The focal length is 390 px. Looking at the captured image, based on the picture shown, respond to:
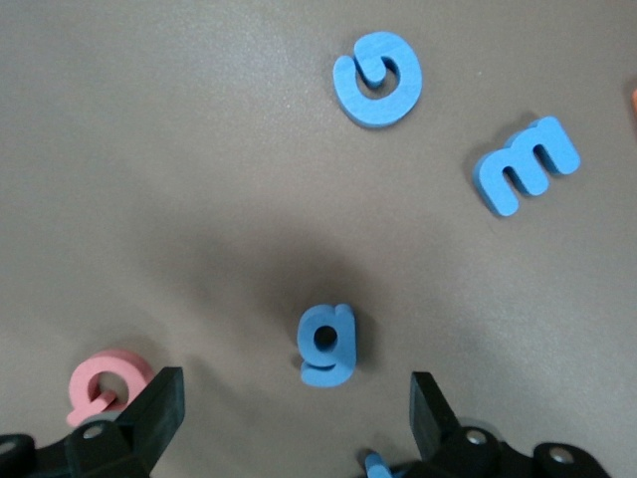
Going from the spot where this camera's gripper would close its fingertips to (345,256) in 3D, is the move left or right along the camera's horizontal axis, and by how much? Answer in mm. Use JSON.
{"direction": "right", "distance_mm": 20}

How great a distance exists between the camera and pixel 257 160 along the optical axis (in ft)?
0.496

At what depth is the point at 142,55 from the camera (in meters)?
0.144

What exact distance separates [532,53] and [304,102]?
0.090m

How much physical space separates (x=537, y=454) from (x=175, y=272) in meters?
0.136

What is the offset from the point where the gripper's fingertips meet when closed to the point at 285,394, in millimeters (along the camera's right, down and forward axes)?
(-6, 4, 4)

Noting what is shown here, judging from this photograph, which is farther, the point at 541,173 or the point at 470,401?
the point at 470,401

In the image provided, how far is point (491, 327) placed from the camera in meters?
0.165

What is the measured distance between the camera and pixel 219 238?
6.13 inches

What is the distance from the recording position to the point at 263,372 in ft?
0.545

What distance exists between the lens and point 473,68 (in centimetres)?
14.7

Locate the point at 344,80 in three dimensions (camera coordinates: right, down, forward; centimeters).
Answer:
(0.8, -6.0, 14.1)

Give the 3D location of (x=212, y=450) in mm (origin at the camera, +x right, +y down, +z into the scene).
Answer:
(-49, 93, 172)

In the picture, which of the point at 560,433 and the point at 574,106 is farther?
the point at 560,433

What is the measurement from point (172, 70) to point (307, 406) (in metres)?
0.148

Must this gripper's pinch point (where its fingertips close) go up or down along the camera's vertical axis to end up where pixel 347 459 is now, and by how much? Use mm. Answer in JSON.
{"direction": "down", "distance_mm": 36}

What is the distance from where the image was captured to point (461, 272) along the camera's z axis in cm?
16.1

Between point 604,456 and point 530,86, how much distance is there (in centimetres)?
16.9

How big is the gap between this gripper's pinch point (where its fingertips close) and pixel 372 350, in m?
0.036

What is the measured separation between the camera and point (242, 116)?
14.8cm

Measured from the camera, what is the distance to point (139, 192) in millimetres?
152

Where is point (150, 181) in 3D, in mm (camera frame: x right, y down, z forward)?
(-67, -24, 151)

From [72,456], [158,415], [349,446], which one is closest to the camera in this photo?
[72,456]

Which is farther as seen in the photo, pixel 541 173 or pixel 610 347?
pixel 610 347

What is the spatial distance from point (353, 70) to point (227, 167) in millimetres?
60

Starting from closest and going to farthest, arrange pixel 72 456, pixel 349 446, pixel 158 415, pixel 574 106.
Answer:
pixel 72 456 → pixel 158 415 → pixel 574 106 → pixel 349 446

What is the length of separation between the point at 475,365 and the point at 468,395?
1.4 cm
